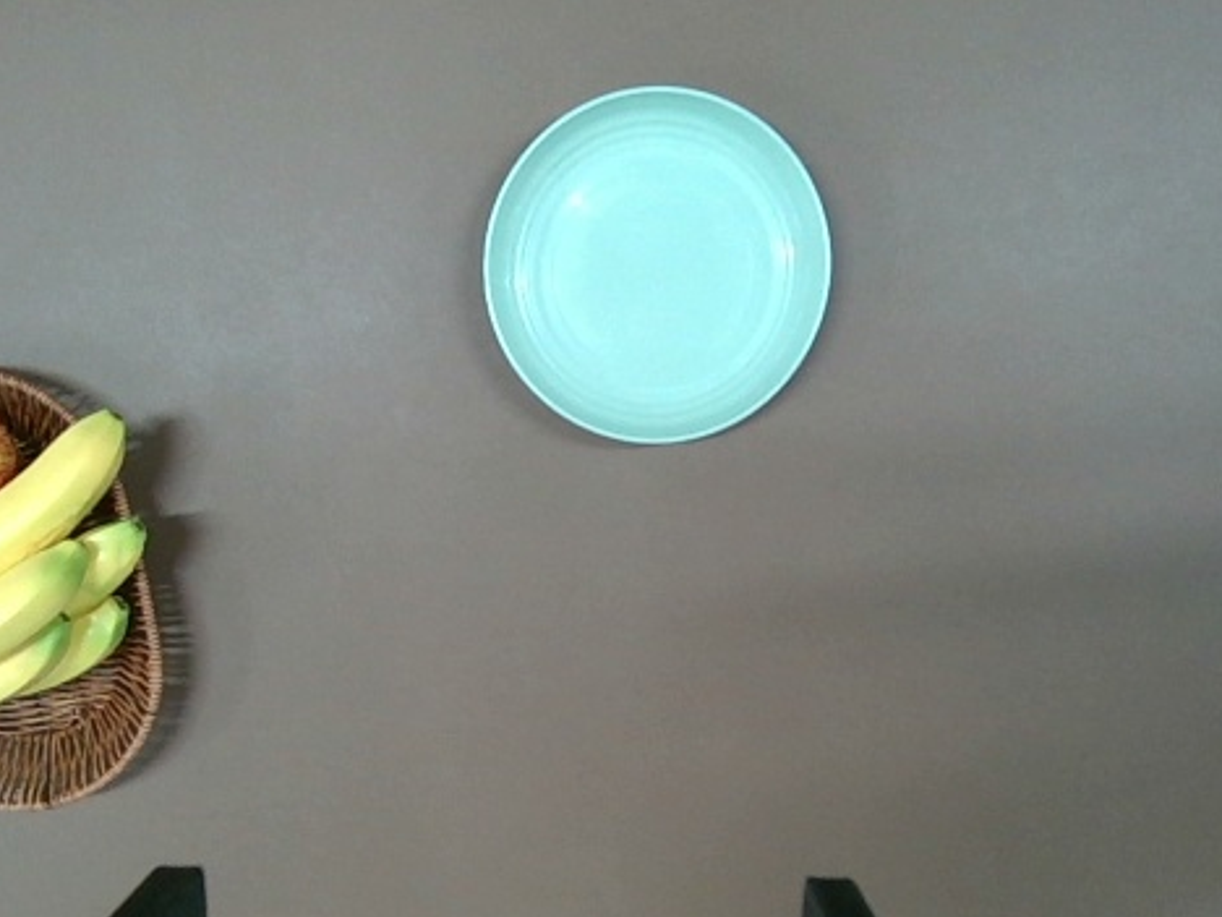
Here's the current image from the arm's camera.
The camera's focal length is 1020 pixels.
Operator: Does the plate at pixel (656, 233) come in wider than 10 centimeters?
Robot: Yes
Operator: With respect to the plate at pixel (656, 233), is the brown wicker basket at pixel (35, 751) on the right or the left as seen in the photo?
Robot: left
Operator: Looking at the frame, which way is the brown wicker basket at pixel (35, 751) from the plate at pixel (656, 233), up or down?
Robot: down
